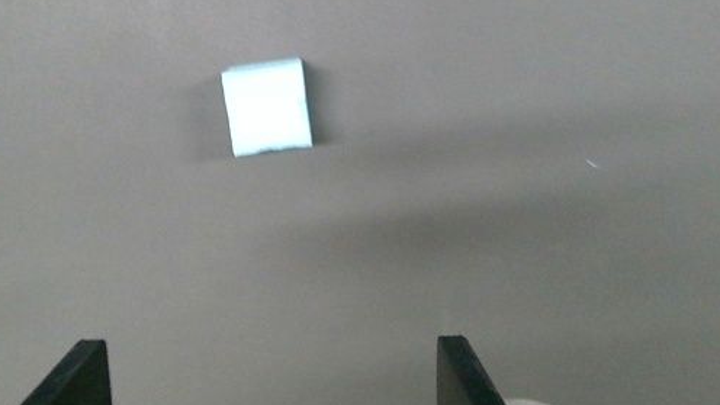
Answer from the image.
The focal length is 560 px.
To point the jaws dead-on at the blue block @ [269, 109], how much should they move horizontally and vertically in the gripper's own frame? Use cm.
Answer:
2.1 cm left and 7.8 cm up.
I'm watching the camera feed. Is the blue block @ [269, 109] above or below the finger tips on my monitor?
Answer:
Above.
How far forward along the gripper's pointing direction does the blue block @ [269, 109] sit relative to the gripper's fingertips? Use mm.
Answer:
261 mm.
